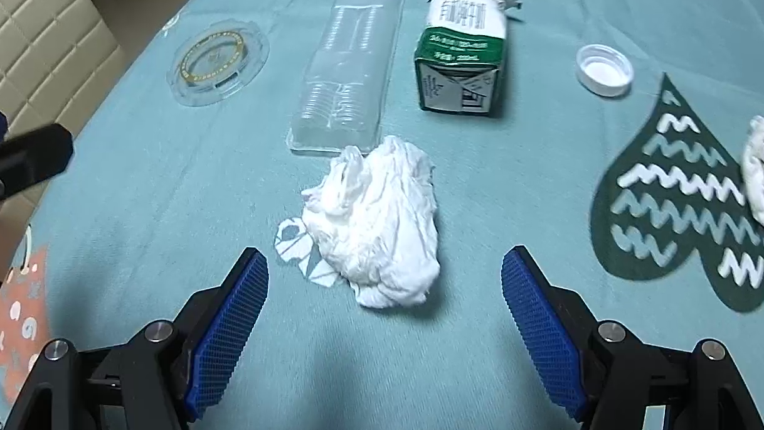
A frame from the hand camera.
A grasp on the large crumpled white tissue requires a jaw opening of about 5.6 cm.
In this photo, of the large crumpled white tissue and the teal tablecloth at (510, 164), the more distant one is the teal tablecloth.
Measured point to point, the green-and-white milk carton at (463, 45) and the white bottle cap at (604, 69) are 10.4 cm apart.
